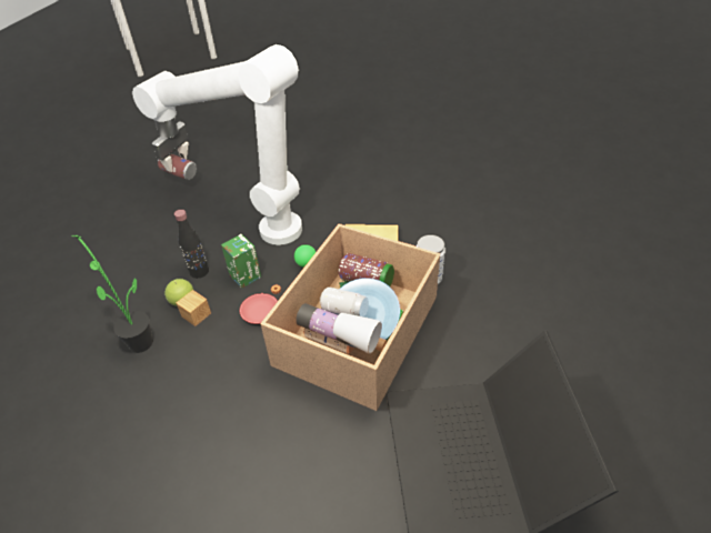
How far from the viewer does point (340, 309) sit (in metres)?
1.347

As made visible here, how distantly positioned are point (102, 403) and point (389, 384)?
2.350ft

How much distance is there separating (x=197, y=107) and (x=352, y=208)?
1.037 m

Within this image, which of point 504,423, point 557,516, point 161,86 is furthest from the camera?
point 161,86

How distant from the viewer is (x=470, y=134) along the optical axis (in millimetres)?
2154

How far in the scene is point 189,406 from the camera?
51.98 inches

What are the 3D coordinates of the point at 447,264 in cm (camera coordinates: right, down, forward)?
(27.4, -0.5, 164.3)

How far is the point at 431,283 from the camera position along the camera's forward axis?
4.723 feet

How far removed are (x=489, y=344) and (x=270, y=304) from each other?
1.990 ft

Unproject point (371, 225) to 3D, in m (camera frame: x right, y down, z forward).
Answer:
(0.051, -0.128, 1.726)

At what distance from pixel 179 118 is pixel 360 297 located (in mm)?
1469

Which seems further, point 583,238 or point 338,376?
point 583,238

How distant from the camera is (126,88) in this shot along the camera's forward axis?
8.482ft

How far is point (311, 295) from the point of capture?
1.489 m

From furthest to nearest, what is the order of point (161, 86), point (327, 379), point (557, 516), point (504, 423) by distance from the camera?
1. point (161, 86)
2. point (327, 379)
3. point (504, 423)
4. point (557, 516)

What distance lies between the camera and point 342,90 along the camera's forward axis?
2467 mm

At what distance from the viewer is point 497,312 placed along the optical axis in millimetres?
1504

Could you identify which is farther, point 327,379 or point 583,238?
point 583,238

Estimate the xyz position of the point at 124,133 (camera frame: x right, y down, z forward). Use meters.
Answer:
(-0.981, -0.565, 2.276)

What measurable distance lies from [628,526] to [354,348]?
2.293ft

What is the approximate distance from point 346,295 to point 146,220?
89.2 centimetres

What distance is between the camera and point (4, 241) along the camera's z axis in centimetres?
179.8
